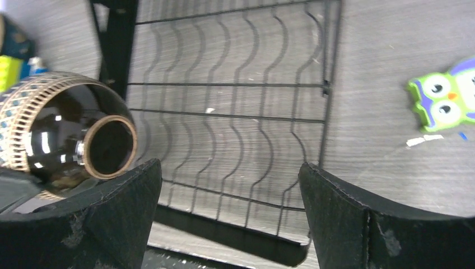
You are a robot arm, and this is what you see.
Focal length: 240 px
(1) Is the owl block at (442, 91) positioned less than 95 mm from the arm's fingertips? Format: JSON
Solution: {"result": false}
